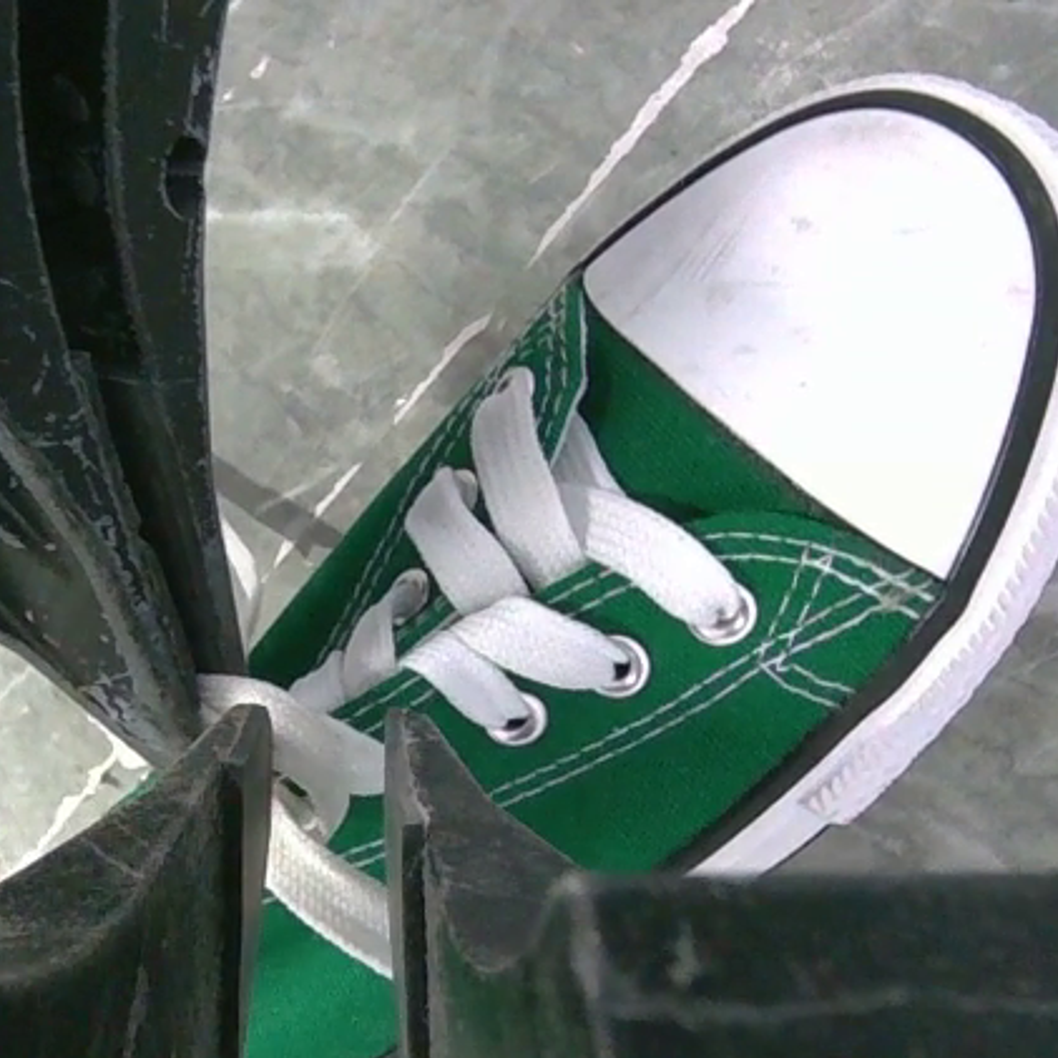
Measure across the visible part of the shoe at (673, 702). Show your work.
Physical size ≈ 8.4 cm
Edge pixels: (407, 463), (818, 832)
Apparent size = sqrt((818 - 407)^2 + (832 - 463)^2) = 552 px
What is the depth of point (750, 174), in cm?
15.6
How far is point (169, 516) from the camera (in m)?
0.143
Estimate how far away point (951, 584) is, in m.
0.145
